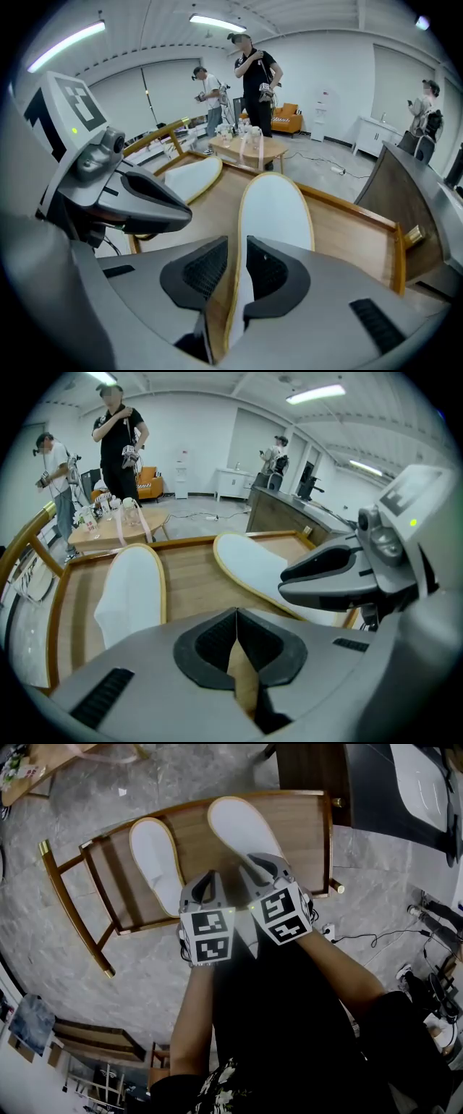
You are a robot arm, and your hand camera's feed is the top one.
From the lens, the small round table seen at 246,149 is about 0.91 m away.
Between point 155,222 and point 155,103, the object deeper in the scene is point 155,103.
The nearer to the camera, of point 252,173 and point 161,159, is point 252,173.
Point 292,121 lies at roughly 2.18 m from the camera.
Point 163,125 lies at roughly 2.32 m from the camera.
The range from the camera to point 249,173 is 0.26 m.
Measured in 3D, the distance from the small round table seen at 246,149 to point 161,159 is 2.58 m.
